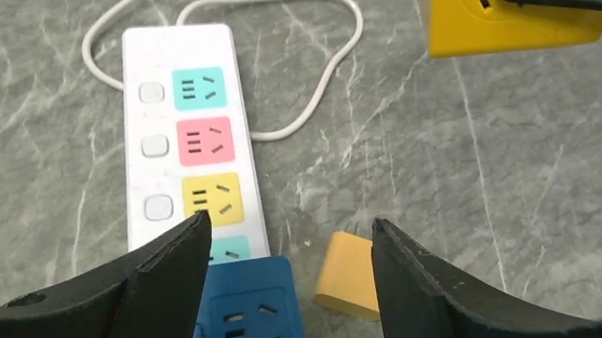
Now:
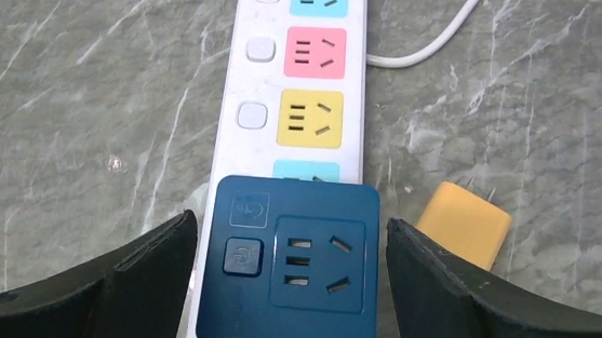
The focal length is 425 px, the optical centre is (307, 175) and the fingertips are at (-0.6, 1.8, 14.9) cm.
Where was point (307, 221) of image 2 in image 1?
[235, 296]
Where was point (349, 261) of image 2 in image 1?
[277, 322]
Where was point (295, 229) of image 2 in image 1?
[227, 306]
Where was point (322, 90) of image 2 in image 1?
[218, 173]
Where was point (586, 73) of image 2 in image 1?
[423, 121]
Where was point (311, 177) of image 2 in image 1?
[225, 253]
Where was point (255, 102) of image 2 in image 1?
[159, 194]
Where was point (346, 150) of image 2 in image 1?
[249, 222]
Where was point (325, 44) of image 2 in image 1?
[213, 132]
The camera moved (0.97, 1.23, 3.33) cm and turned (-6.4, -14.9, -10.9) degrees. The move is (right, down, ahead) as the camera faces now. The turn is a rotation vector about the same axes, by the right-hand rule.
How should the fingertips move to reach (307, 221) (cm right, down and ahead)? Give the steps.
Match in image 1: (235, 296)
Lens distortion: small
Corrected for the turn = (235, 296) rotated by (6.4, 14.9, 10.9) degrees = (330, 240)
Parallax in x = 330 - 307 = 23 px
Pixels from centre = 330 - 307 = 23 px
Depth = (focal length × move right - pixels from centre × move ahead) / parallax = (425 × 0.97 - 23 × 3.33) / 23 = (412.25 - 76.59) / 23 = 335.66 / 23 = 14.6 cm
Right of the camera = (x - centre x) × depth / focal length = (307 - 307) × 14.6 / 425 = 0.0 cm
Down from the camera = (y - centre y) × depth / focal length = (221 - 175) × 14.6 / 425 = 1.6 cm
From the fingertips = (right, down, depth) - fingertips = (0.0, 1.6, 14.6) - (-0.6, 1.8, 14.9) = (0.6, -0.2, -0.3) cm
Would the fingertips close on that exact spot? yes
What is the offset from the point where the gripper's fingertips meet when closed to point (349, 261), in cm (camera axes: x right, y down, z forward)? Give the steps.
Match in image 1: (277, 322)
Lens distortion: small
Corrected for the turn = (277, 322) rotated by (6.4, 14.9, 10.9) degrees = (365, 274)
Parallax in x = 365 - 349 = 16 px
Pixels from centre = 365 - 307 = 58 px
Depth = (focal length × move right - pixels from centre × move ahead) / parallax = (425 × 0.97 - 58 × 3.33) / 16 = (412.25 - 193.14) / 16 = 219.11 / 16 = 13.7 cm
Right of the camera = (x - centre x) × depth / focal length = (349 - 307) × 13.7 / 425 = 1.4 cm
Down from the camera = (y - centre y) × depth / focal length = (261 - 175) × 13.7 / 425 = 2.8 cm
From the fingertips = (right, down, depth) - fingertips = (1.4, 2.8, 13.7) - (-0.6, 1.8, 14.9) = (2.0, 1.0, -1.2) cm
Would the fingertips close on that exact spot? yes
